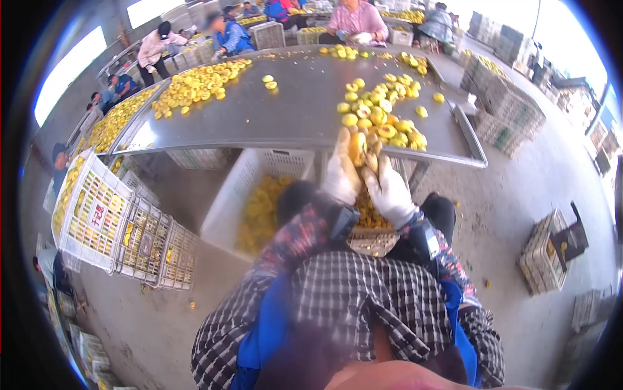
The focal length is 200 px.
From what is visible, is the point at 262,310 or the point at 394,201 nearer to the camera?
the point at 262,310

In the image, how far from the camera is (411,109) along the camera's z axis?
0.828 meters

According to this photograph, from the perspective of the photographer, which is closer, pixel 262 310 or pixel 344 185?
pixel 262 310

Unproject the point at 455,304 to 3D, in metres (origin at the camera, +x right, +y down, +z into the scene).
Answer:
(0.186, 0.154, 0.219)

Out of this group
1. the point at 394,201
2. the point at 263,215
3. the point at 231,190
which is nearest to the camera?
the point at 394,201

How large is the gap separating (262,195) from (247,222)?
0.160 metres

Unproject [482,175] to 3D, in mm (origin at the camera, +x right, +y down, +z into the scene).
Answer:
(1075, -164, 1087)

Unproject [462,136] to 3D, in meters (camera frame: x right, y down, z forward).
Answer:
(0.612, -0.284, 0.732)

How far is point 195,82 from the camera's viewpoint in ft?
3.516

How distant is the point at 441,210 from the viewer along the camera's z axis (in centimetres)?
46.2

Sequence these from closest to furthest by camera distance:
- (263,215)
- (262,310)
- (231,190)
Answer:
(262,310)
(231,190)
(263,215)

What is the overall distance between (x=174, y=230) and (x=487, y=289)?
1674 mm

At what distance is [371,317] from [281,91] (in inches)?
41.16

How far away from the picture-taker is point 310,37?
2.173 m

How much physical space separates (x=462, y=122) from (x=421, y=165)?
36.7 cm

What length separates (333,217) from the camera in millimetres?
365

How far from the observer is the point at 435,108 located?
820 millimetres

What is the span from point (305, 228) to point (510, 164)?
1726 mm

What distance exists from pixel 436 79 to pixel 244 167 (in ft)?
4.204

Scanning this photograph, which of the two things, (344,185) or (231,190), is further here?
(231,190)

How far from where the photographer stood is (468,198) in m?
1.010

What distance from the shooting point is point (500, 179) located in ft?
3.448

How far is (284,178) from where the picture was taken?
108.6 cm
